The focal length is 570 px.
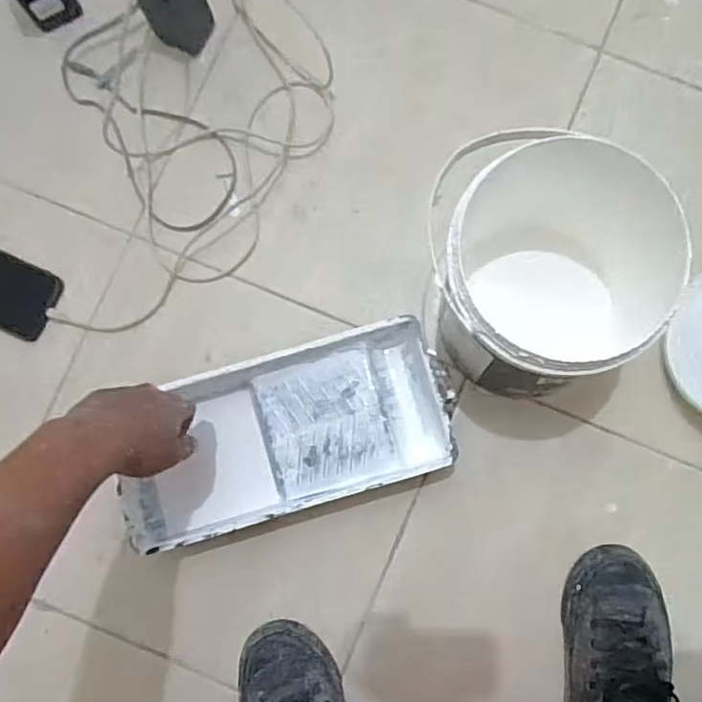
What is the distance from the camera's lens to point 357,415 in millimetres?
575

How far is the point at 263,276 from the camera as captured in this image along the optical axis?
26.07 inches

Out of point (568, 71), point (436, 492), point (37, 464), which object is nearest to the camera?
point (37, 464)

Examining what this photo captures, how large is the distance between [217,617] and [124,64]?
630 mm

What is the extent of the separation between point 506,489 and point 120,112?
59.7 centimetres

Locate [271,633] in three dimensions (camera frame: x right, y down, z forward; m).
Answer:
(-0.078, 0.284, 0.542)

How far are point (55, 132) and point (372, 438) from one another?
0.57 meters

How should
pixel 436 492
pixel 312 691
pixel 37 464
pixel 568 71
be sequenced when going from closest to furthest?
pixel 37 464, pixel 312 691, pixel 436 492, pixel 568 71

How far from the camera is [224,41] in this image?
724 millimetres

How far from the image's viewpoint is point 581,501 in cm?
57.7

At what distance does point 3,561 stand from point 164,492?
0.985ft

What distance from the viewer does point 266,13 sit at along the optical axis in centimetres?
71.8

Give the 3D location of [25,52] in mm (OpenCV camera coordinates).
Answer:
(-379, -343, 782)

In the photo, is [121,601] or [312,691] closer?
[312,691]

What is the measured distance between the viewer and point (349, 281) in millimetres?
647

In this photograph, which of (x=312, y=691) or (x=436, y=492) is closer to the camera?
(x=312, y=691)

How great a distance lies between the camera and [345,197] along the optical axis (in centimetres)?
66.4

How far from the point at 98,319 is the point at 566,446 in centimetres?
52.5

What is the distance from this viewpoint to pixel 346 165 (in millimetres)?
670

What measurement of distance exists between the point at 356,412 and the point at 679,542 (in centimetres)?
37.0

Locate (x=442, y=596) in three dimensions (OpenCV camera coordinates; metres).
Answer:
(0.099, 0.265, 0.573)

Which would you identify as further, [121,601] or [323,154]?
[323,154]

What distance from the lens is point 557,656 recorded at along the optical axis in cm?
53.8
